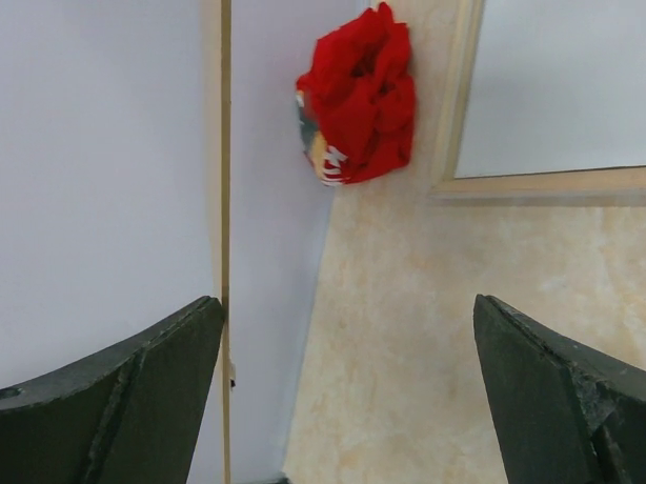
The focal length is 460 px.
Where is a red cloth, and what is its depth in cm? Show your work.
Location: (358, 86)
Endpoints: (316, 120), (410, 76)
Apparent size = sqrt((410 - 316)^2 + (120 - 76)^2) = 104 px
Actual size: about 13.4 cm
Distance = focal length * actual size / apparent size = 460 * 13.4 / 104 = 59.3 cm
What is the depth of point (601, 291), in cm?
35.0
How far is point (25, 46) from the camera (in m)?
0.528
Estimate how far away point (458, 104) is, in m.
0.505
